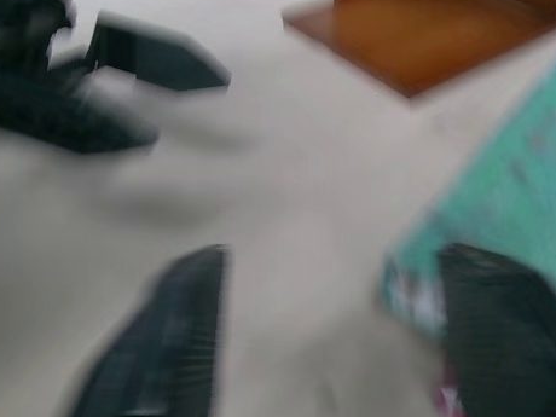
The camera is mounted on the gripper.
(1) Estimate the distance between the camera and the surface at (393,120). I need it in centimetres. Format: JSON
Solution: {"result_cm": 30.5}
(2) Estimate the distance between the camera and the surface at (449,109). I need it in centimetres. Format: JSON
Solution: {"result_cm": 31.4}
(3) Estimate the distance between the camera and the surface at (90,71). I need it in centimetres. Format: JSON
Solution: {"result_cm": 26.0}
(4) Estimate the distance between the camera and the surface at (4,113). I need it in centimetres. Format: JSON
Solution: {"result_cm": 19.0}
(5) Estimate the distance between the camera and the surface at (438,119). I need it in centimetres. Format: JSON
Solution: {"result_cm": 30.6}
